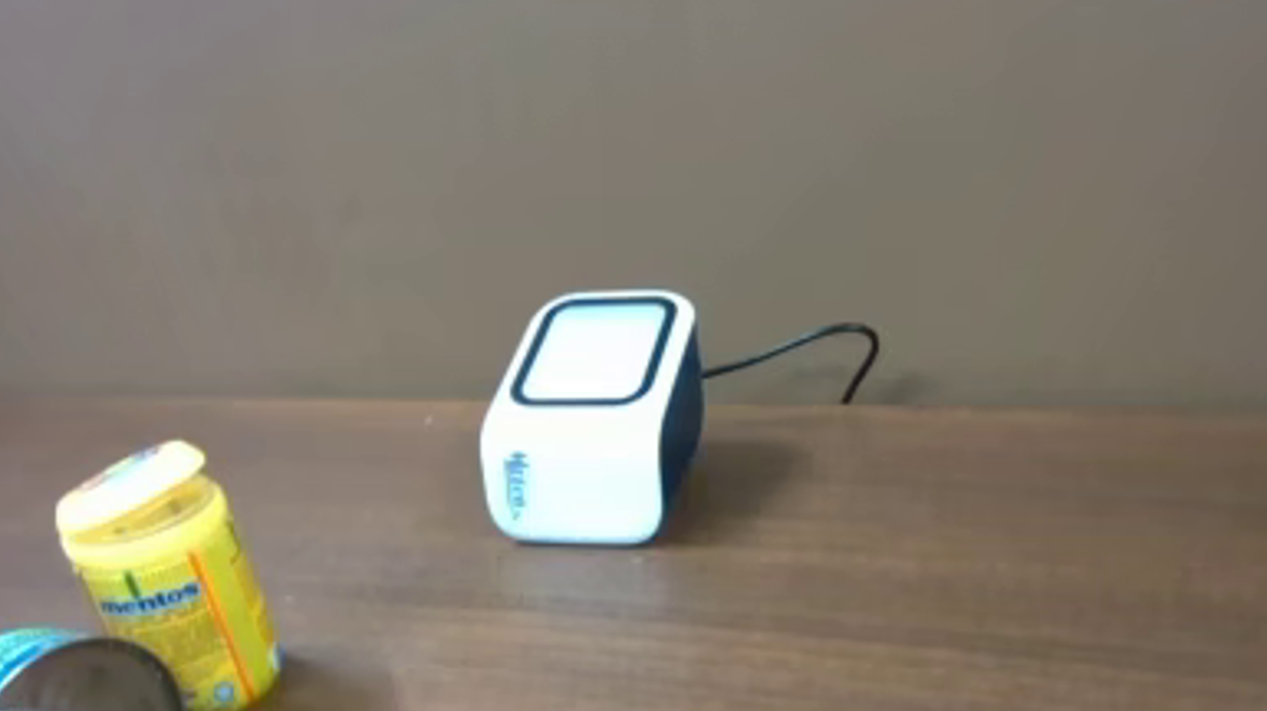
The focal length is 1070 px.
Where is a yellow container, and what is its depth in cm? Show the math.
Location: (149, 538)
Edges: (115, 464), (237, 709)
Size in pixels = sqrt((237 - 115)^2 + (709 - 464)^2) = 274 px
Real size: about 10.3 cm
Distance = focal length * real size / size in pixels = 1070 * 10.3 / 274 = 40.2 cm
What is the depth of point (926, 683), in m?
0.40
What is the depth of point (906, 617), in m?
0.44
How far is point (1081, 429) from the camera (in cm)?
57.8
